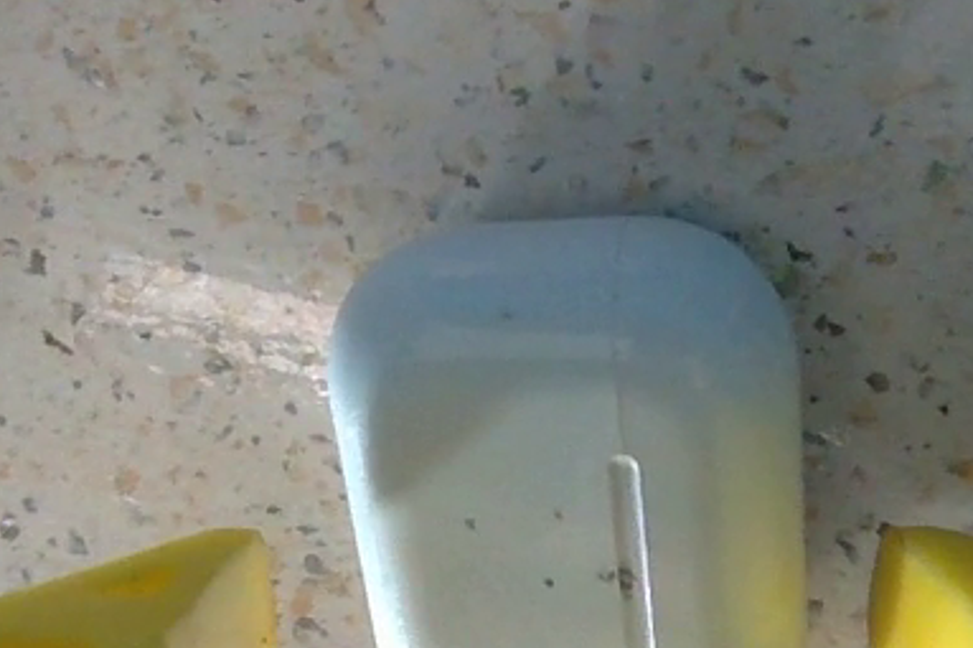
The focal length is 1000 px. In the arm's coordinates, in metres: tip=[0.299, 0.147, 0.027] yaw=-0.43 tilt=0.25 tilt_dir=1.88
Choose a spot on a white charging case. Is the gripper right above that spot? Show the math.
White charging case: pixel (575, 491)
Spot straight below the gripper: (569, 580)
Gap right in the picture ≈ 0.001 m
Gap up in the picture ≈ 0.012 m
Picture right, in the arm's axes = (cos(yaw), sin(yaw)) = (cos(-0.43), sin(-0.43)) = (0.909, -0.417)
Picture up, in the arm's axes = (-sin(yaw), cos(yaw)) = (0.417, 0.909)
Move = gap right × picture right + gap up × picture up = 0.001 × (0.909, -0.417) + 0.012 × (0.417, 0.909) = (0.006, 0.010) m
Target = tip + move = (0.299, 0.147) + (0.006, 0.010) = (0.305, 0.157) m
Length of the move = √(0.006² + 0.010²) = 0.012 m
Lined up (within 0.02 m)? 0.012 < 0.02, so yes
